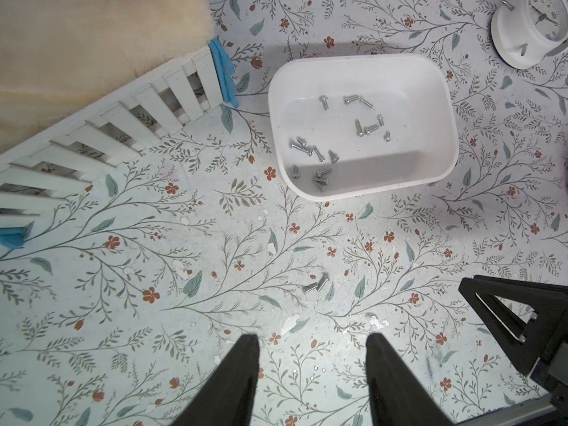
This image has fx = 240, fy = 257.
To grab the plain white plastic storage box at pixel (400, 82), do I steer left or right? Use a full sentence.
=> The plain white plastic storage box at pixel (400, 82) lies to the gripper's right.
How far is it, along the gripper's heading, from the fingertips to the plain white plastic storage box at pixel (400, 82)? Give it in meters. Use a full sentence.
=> Along where the gripper points, the separation between its tips and the plain white plastic storage box at pixel (400, 82) is 0.326 m.
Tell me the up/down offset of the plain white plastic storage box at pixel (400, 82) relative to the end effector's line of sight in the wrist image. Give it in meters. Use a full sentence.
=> In tool coordinates, the vertical delta from the gripper's pointing axis to the plain white plastic storage box at pixel (400, 82) is 0.089 m up.
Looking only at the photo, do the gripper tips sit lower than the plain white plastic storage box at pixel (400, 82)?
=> Yes.
